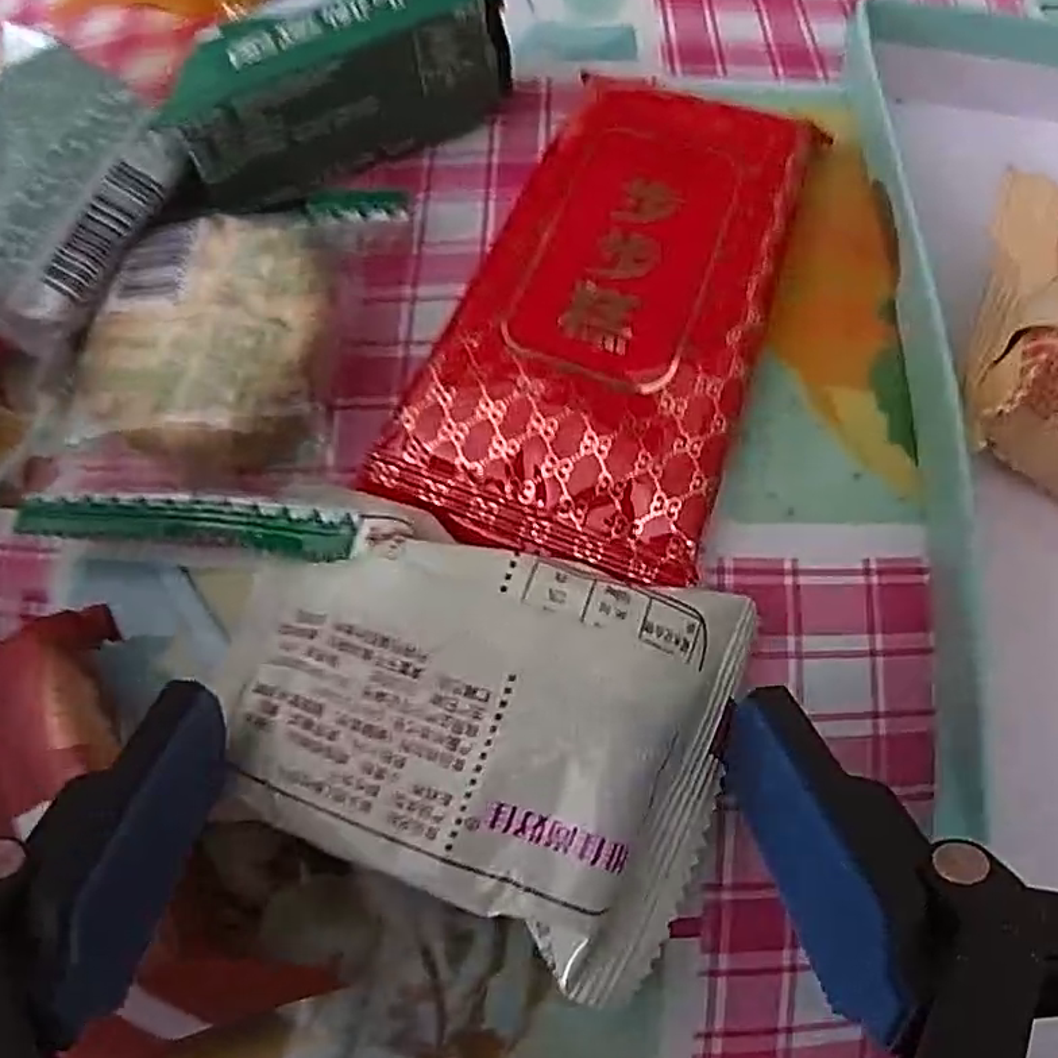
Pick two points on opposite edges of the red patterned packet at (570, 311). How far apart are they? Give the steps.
True size ≈ 5.4 cm
Opposite edges: (470, 282), (753, 366)
Size in the image = √((753 - 470)² + (366 - 282)²) = 295 px
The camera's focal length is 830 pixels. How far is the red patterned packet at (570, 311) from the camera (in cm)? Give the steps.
Depth = focal length × true size / size in the image = 830 × 5.4 / 295 = 15.2 cm
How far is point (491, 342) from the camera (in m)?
0.148
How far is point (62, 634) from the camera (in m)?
0.125
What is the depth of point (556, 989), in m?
0.111
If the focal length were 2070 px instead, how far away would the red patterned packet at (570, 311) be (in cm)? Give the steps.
Depth = focal length × true size / size in the image = 2070 × 5.4 / 295 = 37.9 cm
